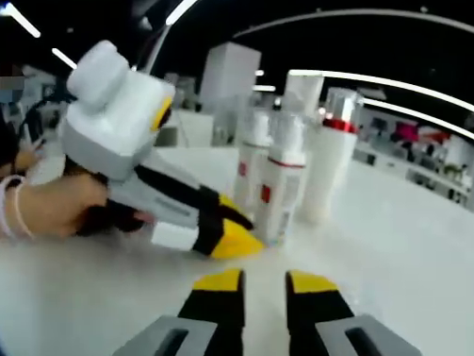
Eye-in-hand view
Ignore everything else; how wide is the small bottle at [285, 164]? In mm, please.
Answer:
36 mm
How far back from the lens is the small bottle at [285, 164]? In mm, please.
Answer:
173 mm
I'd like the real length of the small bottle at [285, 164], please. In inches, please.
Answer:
4.9 in
